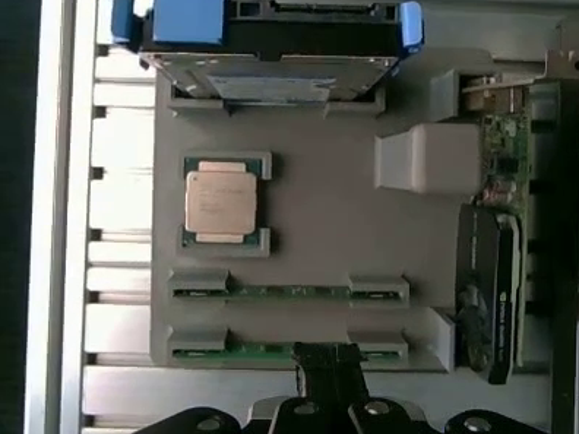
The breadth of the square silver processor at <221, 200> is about 0.043 m.
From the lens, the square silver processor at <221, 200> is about 0.351 m away.
